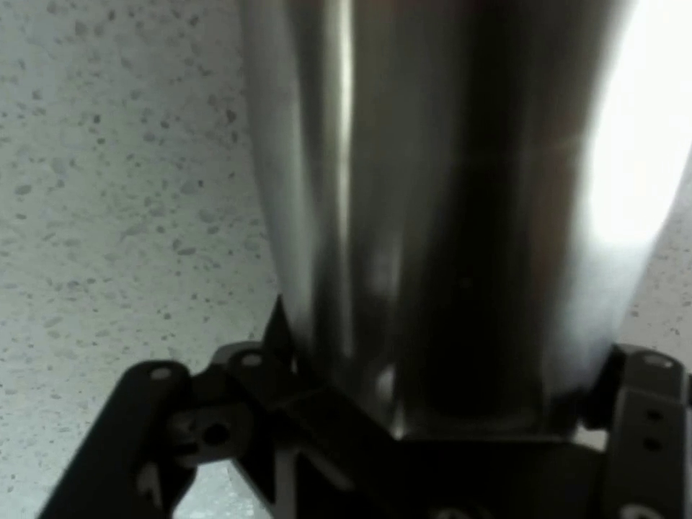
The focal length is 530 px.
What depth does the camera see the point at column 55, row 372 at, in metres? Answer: 0.167
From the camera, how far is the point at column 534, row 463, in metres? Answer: 0.092
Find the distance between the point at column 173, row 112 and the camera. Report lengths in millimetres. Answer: 142
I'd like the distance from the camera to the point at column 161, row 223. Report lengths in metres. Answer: 0.154
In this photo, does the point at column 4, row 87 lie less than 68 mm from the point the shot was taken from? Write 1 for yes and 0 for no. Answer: 0
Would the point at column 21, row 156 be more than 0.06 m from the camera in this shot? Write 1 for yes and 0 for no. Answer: 1
